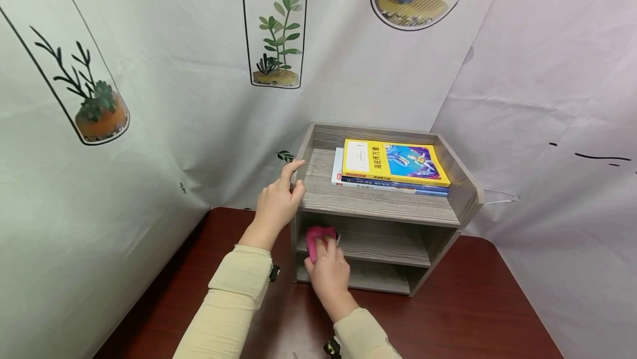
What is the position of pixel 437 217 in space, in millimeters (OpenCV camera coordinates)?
(214, 77, 427)

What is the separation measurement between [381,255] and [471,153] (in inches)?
14.65

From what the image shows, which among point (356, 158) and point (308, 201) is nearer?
point (308, 201)

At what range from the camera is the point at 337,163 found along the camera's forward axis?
0.53m

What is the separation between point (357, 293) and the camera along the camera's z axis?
23.39 inches

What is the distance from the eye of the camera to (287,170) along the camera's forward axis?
1.251 feet

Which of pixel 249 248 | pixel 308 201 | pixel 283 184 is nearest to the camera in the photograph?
pixel 249 248

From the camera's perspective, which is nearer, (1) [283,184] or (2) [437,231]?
(1) [283,184]

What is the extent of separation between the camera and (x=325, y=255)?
0.44 metres

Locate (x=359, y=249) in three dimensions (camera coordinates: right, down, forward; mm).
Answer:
(83, 177, 527)

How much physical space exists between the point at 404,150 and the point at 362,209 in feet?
0.77

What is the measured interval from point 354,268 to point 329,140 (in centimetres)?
40.2

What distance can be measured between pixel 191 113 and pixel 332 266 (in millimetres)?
493

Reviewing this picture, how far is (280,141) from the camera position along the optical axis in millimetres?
618

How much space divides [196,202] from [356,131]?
50.2 cm

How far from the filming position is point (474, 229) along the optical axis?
762 mm

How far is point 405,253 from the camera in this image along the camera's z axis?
0.53 metres

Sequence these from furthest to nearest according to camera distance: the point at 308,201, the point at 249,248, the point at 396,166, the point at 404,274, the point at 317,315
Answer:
the point at 404,274, the point at 317,315, the point at 396,166, the point at 308,201, the point at 249,248

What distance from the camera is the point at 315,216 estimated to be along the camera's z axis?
58.4 centimetres

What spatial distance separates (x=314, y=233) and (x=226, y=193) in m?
0.42

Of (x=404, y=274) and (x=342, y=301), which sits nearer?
(x=342, y=301)

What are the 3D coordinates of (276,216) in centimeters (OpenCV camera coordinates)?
(-7.4, 6.2, 35.7)

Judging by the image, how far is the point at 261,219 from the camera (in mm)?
361
